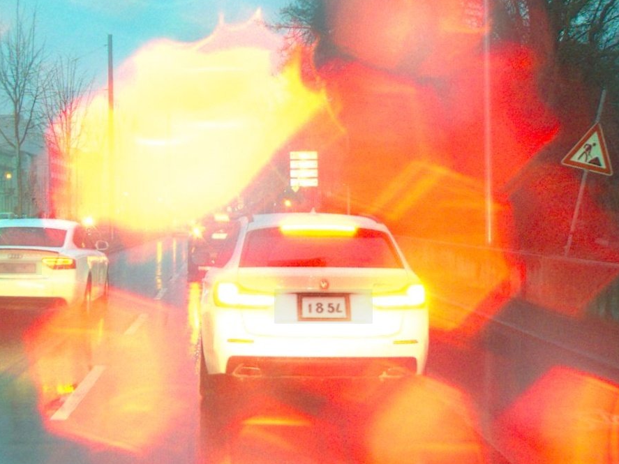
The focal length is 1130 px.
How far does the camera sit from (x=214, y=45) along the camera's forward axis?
7262cm

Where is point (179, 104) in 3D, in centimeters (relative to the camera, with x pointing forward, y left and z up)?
(7293, 850, 795)

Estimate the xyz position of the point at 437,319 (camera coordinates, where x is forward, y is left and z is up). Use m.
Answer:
(8.32, -0.93, -0.61)

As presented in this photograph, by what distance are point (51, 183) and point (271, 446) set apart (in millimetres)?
7513

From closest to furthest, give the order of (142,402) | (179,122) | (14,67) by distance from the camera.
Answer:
(142,402)
(14,67)
(179,122)

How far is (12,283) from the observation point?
1433 cm

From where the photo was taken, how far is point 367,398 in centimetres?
816

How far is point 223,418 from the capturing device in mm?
8004

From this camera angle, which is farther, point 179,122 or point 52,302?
point 179,122

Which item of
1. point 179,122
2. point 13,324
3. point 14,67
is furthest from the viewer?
point 179,122

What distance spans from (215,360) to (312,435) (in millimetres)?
861

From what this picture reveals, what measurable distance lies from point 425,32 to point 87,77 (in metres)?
15.2

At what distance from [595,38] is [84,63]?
63.2 ft

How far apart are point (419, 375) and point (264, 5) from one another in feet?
217

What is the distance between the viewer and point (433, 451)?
26.6 feet

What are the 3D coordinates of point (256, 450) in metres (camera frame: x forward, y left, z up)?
(8.04, 0.38, -1.48)

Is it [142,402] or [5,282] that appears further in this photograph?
[5,282]

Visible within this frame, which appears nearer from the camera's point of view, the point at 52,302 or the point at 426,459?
the point at 426,459

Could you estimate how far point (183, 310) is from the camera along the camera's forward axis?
8082 millimetres

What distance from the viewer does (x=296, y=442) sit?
8032 mm

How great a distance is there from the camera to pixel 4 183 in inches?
571

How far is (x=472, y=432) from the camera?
8.16 metres

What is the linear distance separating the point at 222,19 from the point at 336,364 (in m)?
66.1
